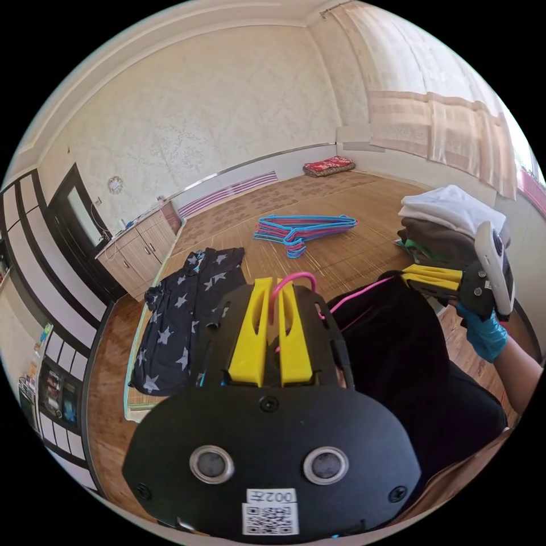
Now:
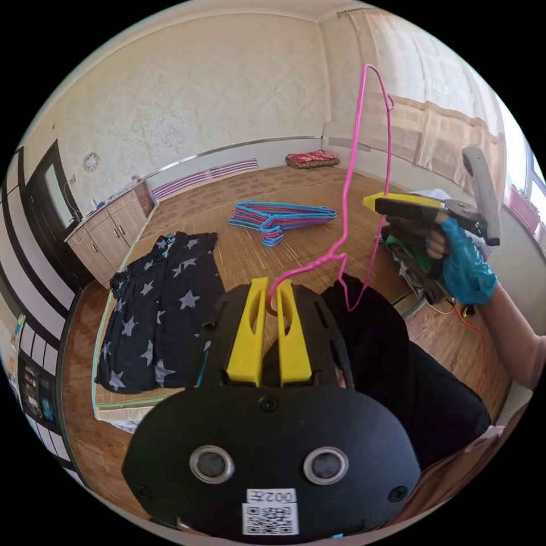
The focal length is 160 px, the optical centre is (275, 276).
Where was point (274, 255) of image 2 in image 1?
[298, 266]
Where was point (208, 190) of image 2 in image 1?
[231, 206]
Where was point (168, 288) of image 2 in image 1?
[201, 300]
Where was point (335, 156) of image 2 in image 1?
[351, 161]
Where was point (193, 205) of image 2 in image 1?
[219, 221]
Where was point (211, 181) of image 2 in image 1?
[234, 197]
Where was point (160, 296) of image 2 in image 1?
[194, 308]
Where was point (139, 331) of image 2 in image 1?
[175, 340]
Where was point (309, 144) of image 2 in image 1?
[324, 151]
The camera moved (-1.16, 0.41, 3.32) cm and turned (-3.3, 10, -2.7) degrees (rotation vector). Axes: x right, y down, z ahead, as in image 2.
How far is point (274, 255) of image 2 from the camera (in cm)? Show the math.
In image 1: (298, 266)
Lens distortion: small
Without the rotation = (298, 266) rotated by (3.3, -10, 2.7) degrees = (271, 257)
Parallax in x = 271 - 274 = -3 px, too small to triangulate
Depth ~ 52.1 cm
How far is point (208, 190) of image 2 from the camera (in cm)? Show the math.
In image 1: (231, 206)
Lens distortion: too large to triangulate
Depth ~ 128.1 cm
